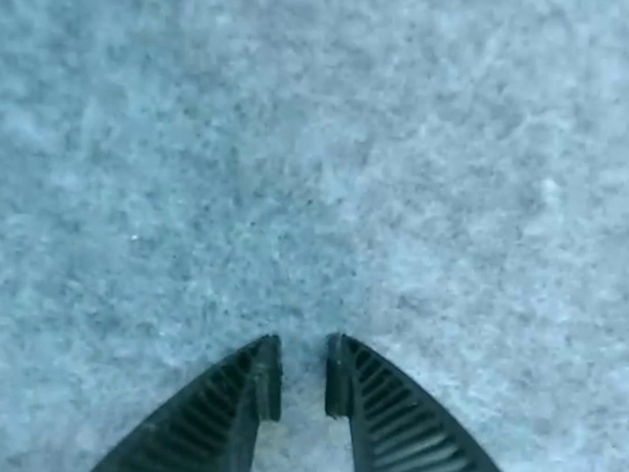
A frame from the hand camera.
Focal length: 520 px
Kindly provide the distance between pixel (212, 223) and pixel (310, 326).
a) 6.2 centimeters
b) 3.2 centimeters
b
How far back from the lens is pixel (267, 194)?
a) 11.6 centimeters
b) 6.5 centimeters
a
What's the range from the camera to pixel (157, 127)?
a) 11.3 centimeters
b) 41.6 centimeters
c) 5.9 centimeters
d) 21.7 centimeters
a
Quick one: depth of pixel (212, 223)?
a) 7.9 centimeters
b) 11.6 centimeters
b
Can you estimate how far pixel (324, 32) is from pixel (267, 194)?
a) 3.6 centimeters
b) 1.9 centimeters
a
Give me the depth of pixel (324, 32).
a) 11.1 centimeters
b) 5.0 centimeters
c) 24.4 centimeters
a
Could you estimate how far pixel (279, 17) is from the camera?
a) 19.9 centimeters
b) 11.0 centimeters
b
